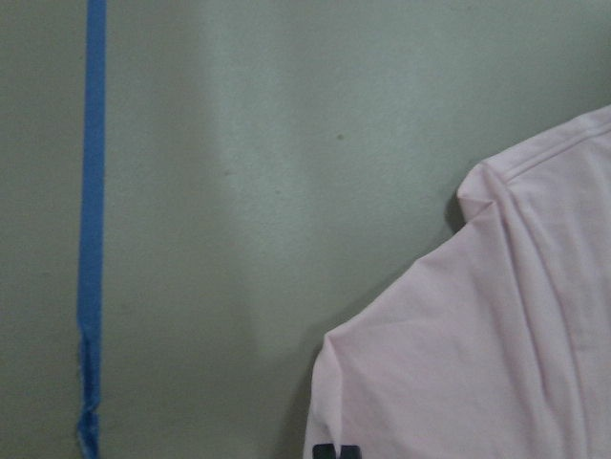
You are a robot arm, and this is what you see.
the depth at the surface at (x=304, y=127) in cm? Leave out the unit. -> 24.7
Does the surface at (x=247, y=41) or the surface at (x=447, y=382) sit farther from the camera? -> surface at (x=247, y=41)
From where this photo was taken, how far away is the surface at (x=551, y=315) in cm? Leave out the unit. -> 23.6
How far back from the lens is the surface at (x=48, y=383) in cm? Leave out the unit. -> 18.6
